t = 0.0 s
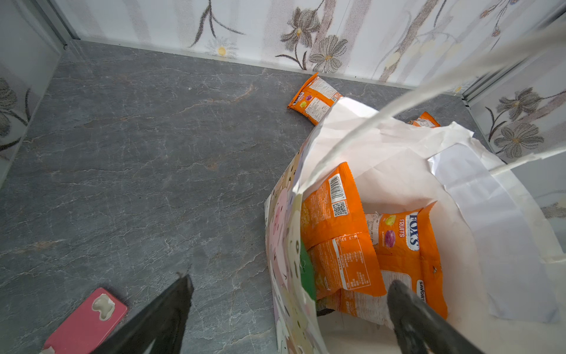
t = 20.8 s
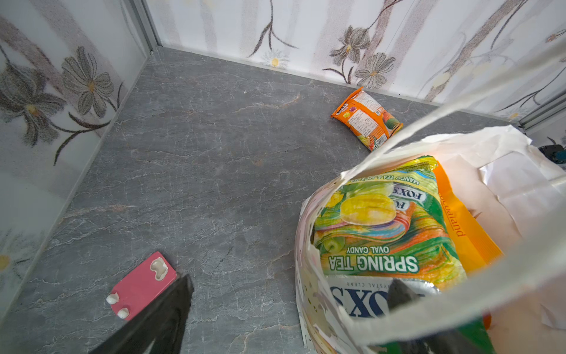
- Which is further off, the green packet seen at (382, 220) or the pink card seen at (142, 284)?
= pink card
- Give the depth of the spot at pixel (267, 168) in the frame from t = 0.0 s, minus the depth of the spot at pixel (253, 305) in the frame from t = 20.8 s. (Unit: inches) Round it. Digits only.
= 4
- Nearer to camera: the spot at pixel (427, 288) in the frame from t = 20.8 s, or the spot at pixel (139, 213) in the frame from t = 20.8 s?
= spot at pixel (427, 288) in the frame from t = 20.8 s
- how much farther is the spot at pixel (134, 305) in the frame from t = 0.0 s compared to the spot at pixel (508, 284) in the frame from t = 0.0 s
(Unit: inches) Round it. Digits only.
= 4
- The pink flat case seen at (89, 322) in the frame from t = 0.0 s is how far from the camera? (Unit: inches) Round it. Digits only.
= 10
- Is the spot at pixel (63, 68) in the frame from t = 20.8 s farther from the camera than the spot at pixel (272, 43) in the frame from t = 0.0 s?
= no
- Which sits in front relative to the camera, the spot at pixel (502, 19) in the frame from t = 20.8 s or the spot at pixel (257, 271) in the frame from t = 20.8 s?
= spot at pixel (257, 271) in the frame from t = 20.8 s
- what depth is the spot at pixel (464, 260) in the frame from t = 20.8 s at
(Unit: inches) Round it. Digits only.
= 7
